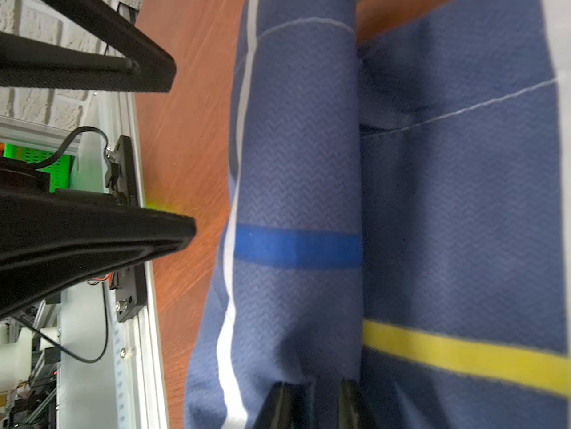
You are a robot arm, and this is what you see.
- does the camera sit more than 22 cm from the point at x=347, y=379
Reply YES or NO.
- NO
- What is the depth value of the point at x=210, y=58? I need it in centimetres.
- 22.8 cm
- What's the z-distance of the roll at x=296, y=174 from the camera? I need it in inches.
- 3.5 in
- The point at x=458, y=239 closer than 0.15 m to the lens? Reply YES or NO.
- YES
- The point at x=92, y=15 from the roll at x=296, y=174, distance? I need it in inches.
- 3.7 in
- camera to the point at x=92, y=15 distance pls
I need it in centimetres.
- 11.8 cm
